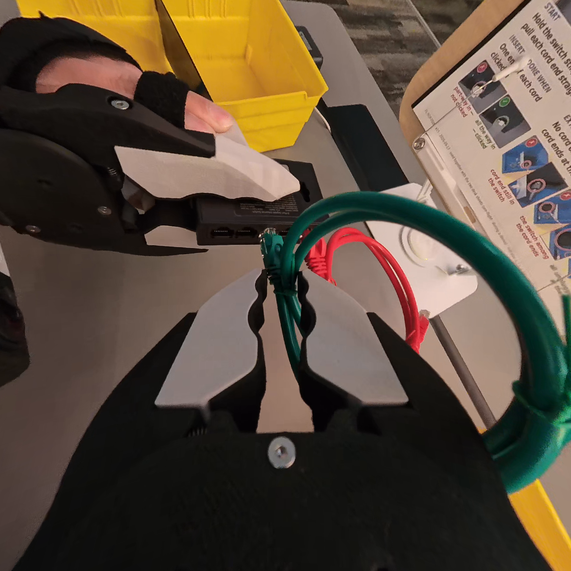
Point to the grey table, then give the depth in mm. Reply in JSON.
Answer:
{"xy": [92, 293], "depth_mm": 265}

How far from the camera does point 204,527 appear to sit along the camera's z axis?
4.1cm

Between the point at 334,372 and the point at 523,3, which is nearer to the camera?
the point at 334,372

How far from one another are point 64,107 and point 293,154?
1.173 feet

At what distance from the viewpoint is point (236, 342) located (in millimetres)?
82

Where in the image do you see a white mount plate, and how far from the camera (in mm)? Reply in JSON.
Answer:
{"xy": [448, 278], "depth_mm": 412}

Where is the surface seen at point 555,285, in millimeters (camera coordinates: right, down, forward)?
(257, 0, 228)

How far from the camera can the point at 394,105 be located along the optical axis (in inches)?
67.47

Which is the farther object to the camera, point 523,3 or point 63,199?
point 523,3

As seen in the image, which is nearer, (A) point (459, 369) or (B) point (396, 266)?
(B) point (396, 266)

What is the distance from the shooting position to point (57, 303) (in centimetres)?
25.4

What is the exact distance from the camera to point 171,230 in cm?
14.6

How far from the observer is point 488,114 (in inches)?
9.26

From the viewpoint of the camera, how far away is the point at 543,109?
0.693 feet

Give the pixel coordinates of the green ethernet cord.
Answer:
[432,216]

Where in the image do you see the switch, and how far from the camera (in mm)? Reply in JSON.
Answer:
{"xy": [256, 213], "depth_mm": 139}

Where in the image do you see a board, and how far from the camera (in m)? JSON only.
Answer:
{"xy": [509, 139], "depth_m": 0.229}

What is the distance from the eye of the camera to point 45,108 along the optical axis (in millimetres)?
84

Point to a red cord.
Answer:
[386, 256]

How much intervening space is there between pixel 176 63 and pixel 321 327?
442mm

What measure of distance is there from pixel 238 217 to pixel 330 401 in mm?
105

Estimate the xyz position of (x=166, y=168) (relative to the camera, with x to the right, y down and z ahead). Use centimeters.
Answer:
(-5.6, -5.4, 11.2)

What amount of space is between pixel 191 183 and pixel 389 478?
134 millimetres
